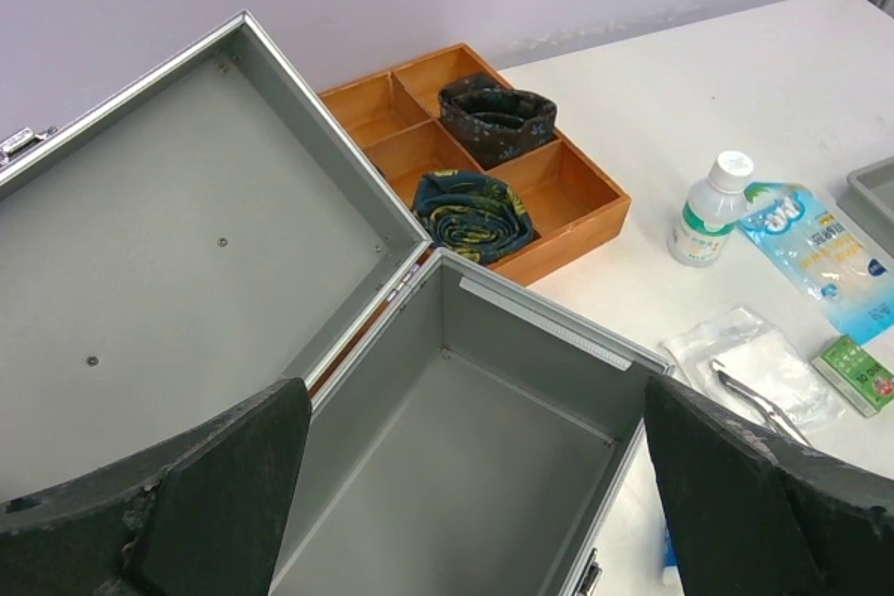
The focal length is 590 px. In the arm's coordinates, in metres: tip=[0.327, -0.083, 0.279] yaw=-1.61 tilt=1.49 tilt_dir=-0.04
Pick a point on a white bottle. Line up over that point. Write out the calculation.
White bottle: at (715, 205)
Spot straight below the gripper: (474, 584)
Offset right in the picture: about 0.187 m
Offset up in the picture: about 0.260 m
Picture right, in the arm's axes = (cos(yaw), sin(yaw)) = (cos(-1.61), sin(-1.61)) = (-0.039, -0.999)
Picture up, in the arm's axes = (-sin(yaw), cos(yaw)) = (0.999, -0.039)
Move = offset right * picture right + offset up * picture up = 0.187 * (-0.039, -0.999) + 0.260 * (0.999, -0.039) = (0.252, -0.197) m
Target = tip + move = (0.327, -0.083) + (0.252, -0.197) = (0.579, -0.280) m
Length of the move = sqrt(0.252^2 + (-0.197)^2) = 0.320 m
Lined up before the move (within 0.02 m)? 0.320 >= 0.02, so no
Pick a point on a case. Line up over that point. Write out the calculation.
Case: at (201, 243)
Spot straight below the gripper: (474, 584)
Offset right in the picture: about -0.143 m
Offset up in the picture: about 0.134 m
Picture right, in the arm's axes = (cos(yaw), sin(yaw)) = (cos(-1.61), sin(-1.61)) = (-0.039, -0.999)
Picture up, in the arm's axes = (-sin(yaw), cos(yaw)) = (0.999, -0.039)
Move = offset right * picture right + offset up * picture up = -0.143 * (-0.039, -0.999) + 0.134 * (0.999, -0.039) = (0.139, 0.138) m
Target = tip + move = (0.327, -0.083) + (0.139, 0.138) = (0.466, 0.055) m
Length of the move = sqrt(0.139^2 + 0.138^2) = 0.196 m
Lined up before the move (within 0.02 m)? 0.196 >= 0.02, so no
